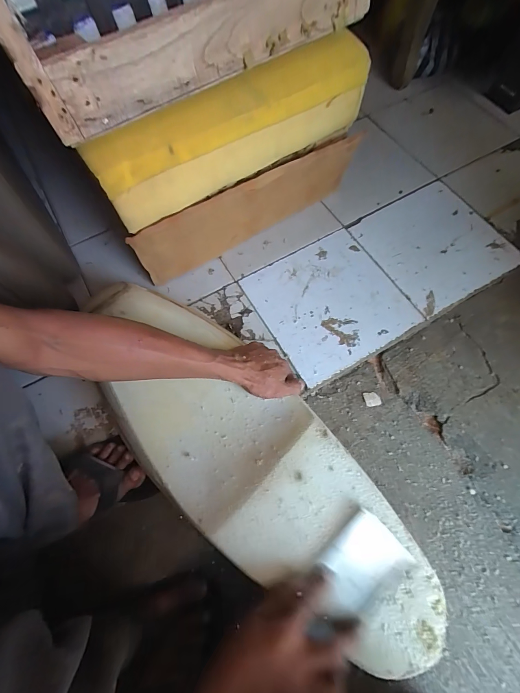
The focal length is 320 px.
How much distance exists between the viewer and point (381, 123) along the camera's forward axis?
2.924 ft

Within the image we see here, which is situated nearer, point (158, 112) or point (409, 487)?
point (158, 112)

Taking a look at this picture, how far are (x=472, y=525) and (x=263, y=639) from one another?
0.383 m

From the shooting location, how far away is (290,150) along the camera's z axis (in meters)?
0.603

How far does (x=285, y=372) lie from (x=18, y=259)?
1.417ft

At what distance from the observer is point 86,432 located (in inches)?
23.15

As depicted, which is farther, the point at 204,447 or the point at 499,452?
the point at 499,452

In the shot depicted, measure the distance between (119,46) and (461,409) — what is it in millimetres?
740

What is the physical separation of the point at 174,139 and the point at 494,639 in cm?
85.9

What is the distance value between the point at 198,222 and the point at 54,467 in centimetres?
44.2

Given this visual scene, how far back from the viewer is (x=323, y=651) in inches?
13.50

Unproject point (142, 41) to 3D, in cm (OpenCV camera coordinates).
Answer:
(-13.9, -36.0, 37.6)

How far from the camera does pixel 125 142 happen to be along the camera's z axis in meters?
0.432

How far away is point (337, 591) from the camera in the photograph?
0.391 meters

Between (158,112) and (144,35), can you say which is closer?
(144,35)

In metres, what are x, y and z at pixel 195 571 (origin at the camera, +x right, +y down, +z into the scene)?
(-0.102, 0.355, 0.503)

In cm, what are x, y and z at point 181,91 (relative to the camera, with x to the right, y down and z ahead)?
(-10.5, -34.2, 42.6)

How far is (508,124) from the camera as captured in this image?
0.893m

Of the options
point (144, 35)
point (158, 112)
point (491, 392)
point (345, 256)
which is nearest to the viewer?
point (144, 35)

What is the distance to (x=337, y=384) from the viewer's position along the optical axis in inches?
24.55

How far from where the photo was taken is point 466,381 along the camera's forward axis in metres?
0.615

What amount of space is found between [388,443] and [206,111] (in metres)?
0.606

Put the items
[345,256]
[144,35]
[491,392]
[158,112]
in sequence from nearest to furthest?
[144,35]
[158,112]
[491,392]
[345,256]
